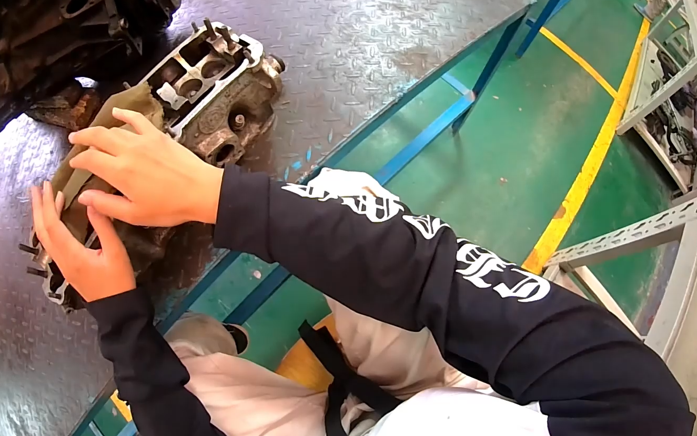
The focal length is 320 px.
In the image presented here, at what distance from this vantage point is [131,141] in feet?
0.751

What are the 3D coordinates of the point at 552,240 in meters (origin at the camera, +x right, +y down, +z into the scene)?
(0.799, 0.083, 1.086)

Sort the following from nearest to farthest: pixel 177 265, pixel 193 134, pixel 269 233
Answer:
pixel 269 233
pixel 193 134
pixel 177 265

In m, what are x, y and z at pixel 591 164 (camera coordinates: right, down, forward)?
(1.142, -0.268, 1.198)

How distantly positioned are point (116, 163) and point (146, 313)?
147 millimetres

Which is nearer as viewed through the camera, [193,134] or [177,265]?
[193,134]

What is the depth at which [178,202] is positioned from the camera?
0.828ft

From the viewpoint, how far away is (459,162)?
3.941 ft

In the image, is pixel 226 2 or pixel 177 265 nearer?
pixel 177 265

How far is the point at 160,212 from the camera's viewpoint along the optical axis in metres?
0.246

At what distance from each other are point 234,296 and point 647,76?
2.733 metres

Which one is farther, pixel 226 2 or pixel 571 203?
pixel 571 203

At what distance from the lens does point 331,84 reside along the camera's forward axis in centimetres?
46.8

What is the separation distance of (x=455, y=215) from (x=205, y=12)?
1003 millimetres

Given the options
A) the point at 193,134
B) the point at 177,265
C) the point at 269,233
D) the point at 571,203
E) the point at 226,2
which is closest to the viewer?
the point at 269,233

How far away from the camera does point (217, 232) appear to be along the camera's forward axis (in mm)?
259

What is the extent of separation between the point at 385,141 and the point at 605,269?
1.121m

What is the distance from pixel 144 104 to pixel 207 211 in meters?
0.168

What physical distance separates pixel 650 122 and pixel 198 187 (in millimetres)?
1994

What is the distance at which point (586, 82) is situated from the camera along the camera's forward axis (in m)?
1.358

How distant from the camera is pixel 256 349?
1.096m

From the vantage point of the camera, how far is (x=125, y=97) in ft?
0.929

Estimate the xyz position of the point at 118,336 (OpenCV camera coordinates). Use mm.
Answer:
(-223, 110, 237)
